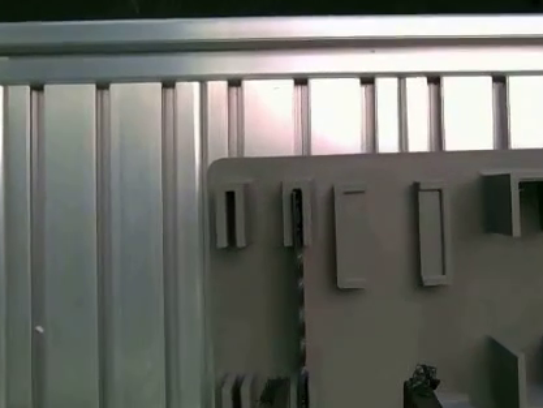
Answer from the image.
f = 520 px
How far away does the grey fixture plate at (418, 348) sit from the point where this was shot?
about 0.298 m

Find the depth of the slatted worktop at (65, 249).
about 0.316 m

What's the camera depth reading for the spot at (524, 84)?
about 0.296 m

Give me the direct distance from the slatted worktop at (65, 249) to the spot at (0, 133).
about 0.080 m

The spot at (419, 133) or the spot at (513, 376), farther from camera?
the spot at (419, 133)

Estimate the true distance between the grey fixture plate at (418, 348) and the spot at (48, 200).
about 0.235 m

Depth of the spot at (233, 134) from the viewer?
about 0.311 m

